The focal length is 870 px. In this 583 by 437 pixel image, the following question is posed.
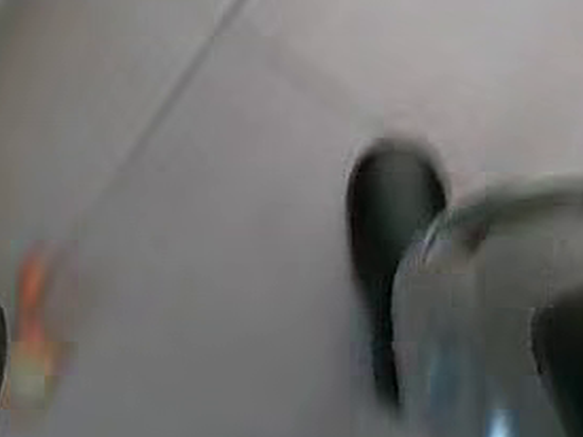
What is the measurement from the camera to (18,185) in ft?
1.981

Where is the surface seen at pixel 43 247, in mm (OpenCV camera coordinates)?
(-179, 21, 604)

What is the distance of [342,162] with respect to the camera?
0.600m

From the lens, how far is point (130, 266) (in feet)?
1.986

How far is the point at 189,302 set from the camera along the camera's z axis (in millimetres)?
605

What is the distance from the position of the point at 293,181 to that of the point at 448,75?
0.126m

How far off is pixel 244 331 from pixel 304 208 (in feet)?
0.317

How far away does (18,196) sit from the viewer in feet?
1.980

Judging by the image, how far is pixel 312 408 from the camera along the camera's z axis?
0.603 metres

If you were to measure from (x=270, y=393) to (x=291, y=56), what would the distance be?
23.6 centimetres

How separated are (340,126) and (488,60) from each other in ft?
0.351

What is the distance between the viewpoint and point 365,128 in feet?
1.962

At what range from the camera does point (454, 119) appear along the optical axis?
0.596m

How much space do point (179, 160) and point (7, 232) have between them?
135mm

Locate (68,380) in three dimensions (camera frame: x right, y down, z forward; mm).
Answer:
(-162, 118, 604)

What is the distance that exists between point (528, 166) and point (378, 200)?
10.5 centimetres

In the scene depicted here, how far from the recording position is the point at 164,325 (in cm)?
60.5

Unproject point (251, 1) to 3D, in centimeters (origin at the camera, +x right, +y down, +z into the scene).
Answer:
(-2.9, -14.7, 59.4)
